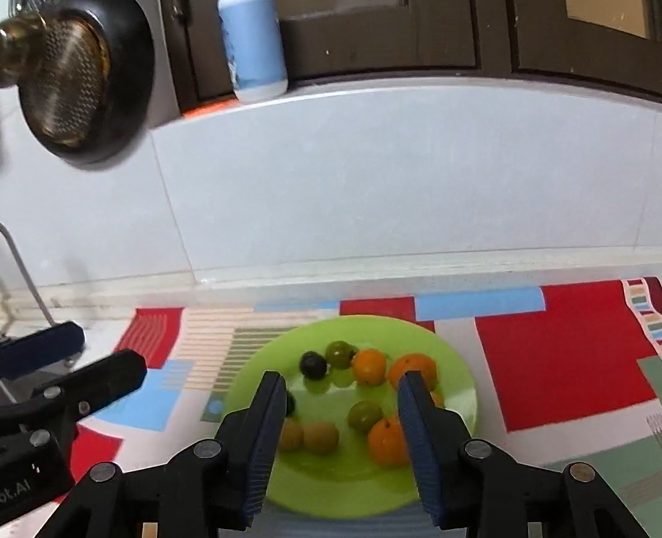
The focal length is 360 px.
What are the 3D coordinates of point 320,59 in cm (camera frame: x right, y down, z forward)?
(-1.4, -23.6, 35.9)

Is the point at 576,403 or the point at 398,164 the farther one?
the point at 398,164

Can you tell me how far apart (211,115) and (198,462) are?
0.348 meters

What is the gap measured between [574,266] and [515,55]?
260 millimetres

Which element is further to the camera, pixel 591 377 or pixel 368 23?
pixel 368 23

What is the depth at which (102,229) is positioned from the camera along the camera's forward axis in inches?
16.59

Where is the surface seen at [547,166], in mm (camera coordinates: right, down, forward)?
(229, -112, 325)

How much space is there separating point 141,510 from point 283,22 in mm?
438

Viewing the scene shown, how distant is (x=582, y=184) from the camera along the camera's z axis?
328 mm

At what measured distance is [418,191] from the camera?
361 mm

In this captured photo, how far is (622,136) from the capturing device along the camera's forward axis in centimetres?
28.8

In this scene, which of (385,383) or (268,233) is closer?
(385,383)

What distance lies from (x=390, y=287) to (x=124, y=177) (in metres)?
0.346

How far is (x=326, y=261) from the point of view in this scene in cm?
41.5

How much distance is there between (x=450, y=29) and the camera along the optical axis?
0.322m

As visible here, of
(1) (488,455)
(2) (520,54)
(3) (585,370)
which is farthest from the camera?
(2) (520,54)

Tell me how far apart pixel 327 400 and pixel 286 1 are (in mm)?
433

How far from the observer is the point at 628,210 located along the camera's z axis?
1.088ft

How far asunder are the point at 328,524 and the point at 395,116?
35.2 cm

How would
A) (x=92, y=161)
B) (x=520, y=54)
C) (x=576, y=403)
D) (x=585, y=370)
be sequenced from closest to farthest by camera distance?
(x=576, y=403), (x=585, y=370), (x=520, y=54), (x=92, y=161)

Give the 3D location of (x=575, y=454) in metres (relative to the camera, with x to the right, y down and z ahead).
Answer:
(0.196, 0.147, 0.214)

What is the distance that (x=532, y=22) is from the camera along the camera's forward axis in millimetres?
296

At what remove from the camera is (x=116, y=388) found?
0.384 feet
